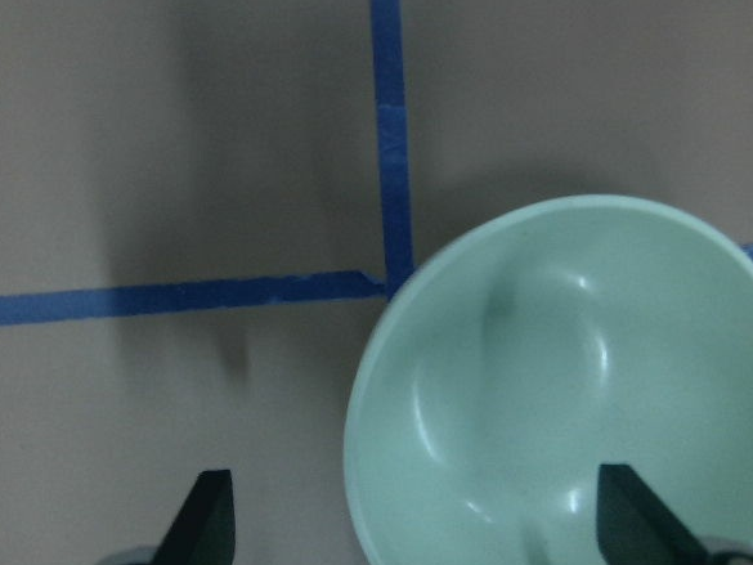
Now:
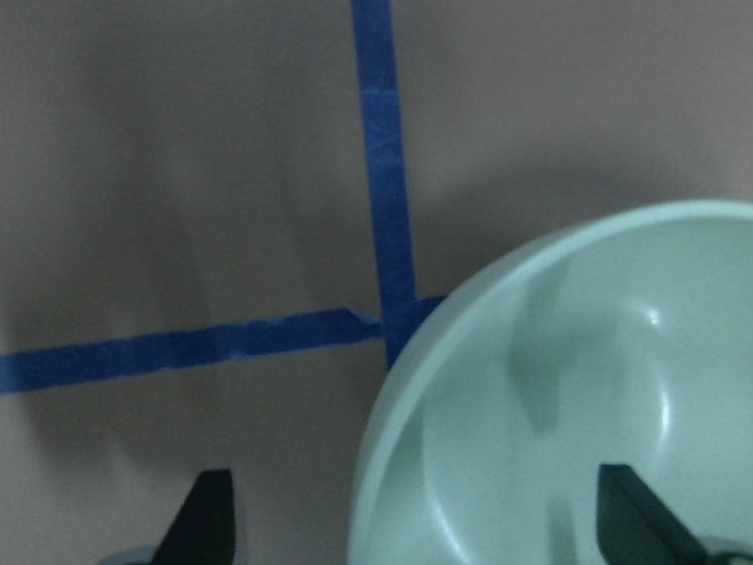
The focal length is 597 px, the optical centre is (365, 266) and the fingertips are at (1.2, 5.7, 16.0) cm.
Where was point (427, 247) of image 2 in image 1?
[423, 227]
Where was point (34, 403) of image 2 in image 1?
[126, 326]
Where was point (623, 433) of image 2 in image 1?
[570, 380]
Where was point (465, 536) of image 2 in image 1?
[445, 455]
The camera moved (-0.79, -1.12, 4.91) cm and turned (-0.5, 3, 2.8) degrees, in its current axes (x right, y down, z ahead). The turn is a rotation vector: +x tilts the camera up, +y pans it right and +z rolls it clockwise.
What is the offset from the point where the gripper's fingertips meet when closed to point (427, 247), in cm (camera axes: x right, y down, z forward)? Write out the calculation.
In image 1: (423, 227)
Lens distortion: small
Corrected for the turn = (423, 227) rotated by (0.5, -3, -2.8) degrees = (390, 220)
Disparity in x = 390 − 427 = -37 px
Pixels from centre = 390 − 365 = 25 px
Depth = (focal length × move right − pixels from centre × move ahead) ÷ disparity = (597 × (-0.79) − 25 × 4.91) ÷ (-37) = (-471.63 − 122.75) ÷ (-37) = -594.38 ÷ (-37) = 16.1 cm
Right of the camera = (x − centre x) × depth ÷ focal length = (427 − 365) × 16.1 ÷ 597 = 1.7 cm
Down from the camera = (y − centre y) × depth ÷ focal length = (247 − 266) × 16.1 ÷ 597 = -0.5 cm
Offset = (right, down, depth) − fingertips = (1.7, -0.5, 16.1) − (1.2, 5.7, 16.0) = (0.5, -6.2, 0.1) cm
Would closing now pinch that exact spot? no
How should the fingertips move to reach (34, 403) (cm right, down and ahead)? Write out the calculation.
In image 1: (126, 326)
Lens distortion: small
Corrected for the turn = (126, 326) rotated by (0.5, -3, -2.8) degrees = (92, 335)
Disparity in y = 335 − 403 = -68 px
Pixels from centre = 335 − 266 = 69 px
Depth = (focal length × move down − pixels from centre × move ahead) ÷ disparity = (597 × (-1.12) − 69 × 4.91) ÷ (-68) = (-668.64 − 338.79) ÷ (-68) = -1007.43 ÷ (-68) = 14.8 cm
Right of the camera = (x − centre x) × depth ÷ focal length = (34 − 365) × 14.8 ÷ 597 = -8.2 cm
Down from the camera = (y − centre y) × depth ÷ focal length = (403 − 266) × 14.8 ÷ 597 = 3.4 cm
Offset = (right, down, depth) − fingertips = (-8.2, 3.4, 14.8) − (1.2, 5.7, 16.0) = (-9.4, -2.3, -1.2) cm
Would closing now pinch that exact spot? no
